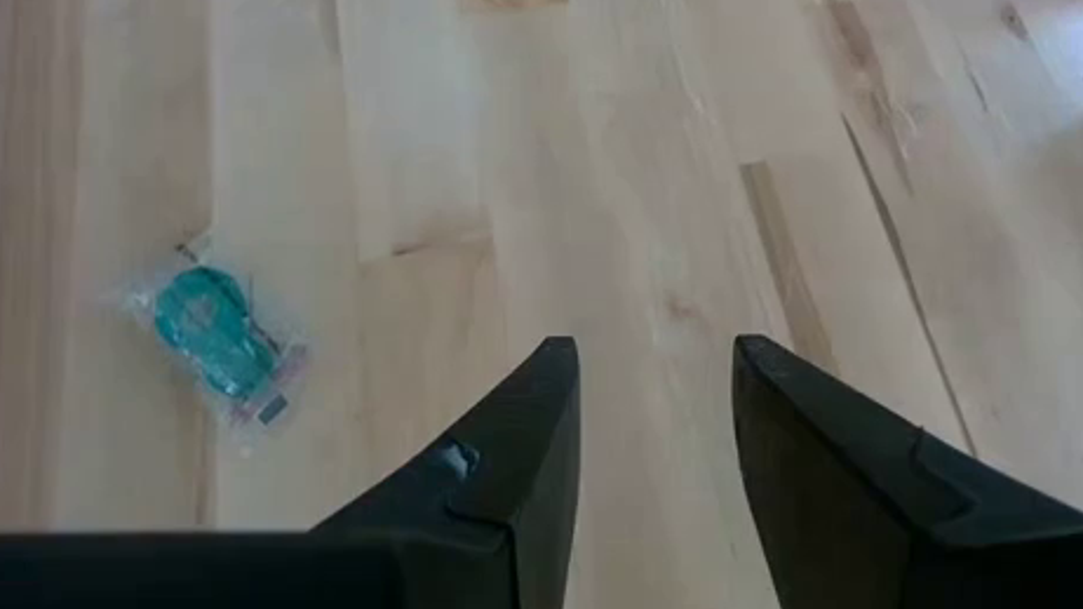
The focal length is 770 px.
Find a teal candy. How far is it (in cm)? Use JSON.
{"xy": [207, 330], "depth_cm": 22.4}
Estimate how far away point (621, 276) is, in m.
0.250
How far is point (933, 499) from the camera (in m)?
0.063
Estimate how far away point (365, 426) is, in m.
0.226
